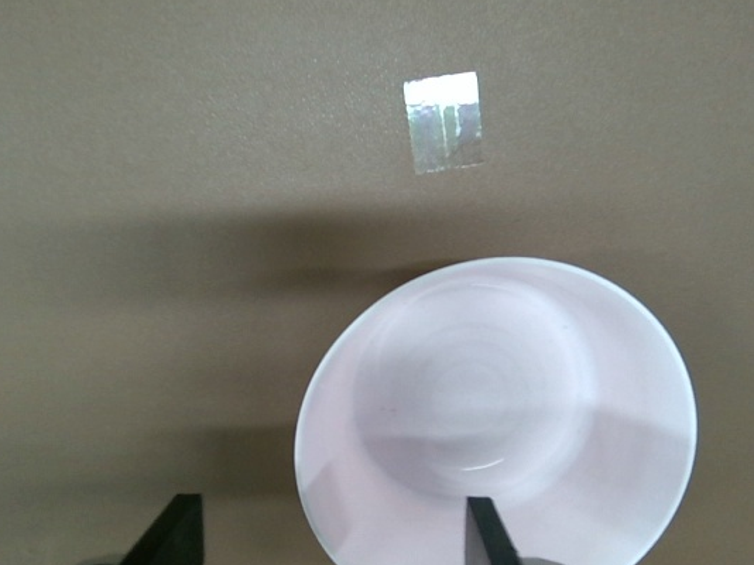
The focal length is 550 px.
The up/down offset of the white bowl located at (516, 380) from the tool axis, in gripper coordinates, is 32 mm up.
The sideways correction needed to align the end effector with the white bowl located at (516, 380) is 65 mm to the right.
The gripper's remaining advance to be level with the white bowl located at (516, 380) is 42 mm.
